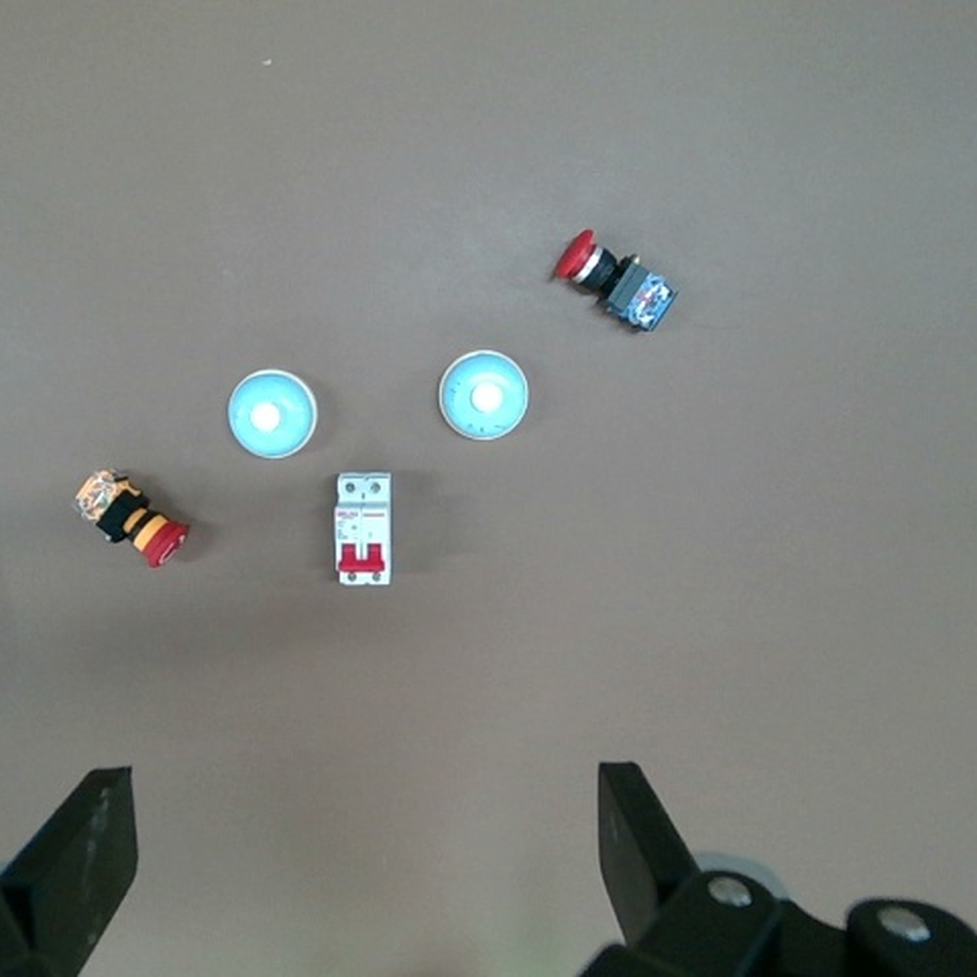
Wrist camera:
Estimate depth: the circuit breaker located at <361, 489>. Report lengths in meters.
0.55 m
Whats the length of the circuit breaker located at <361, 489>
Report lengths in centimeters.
8 cm
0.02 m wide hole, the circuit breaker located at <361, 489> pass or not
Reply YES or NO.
NO
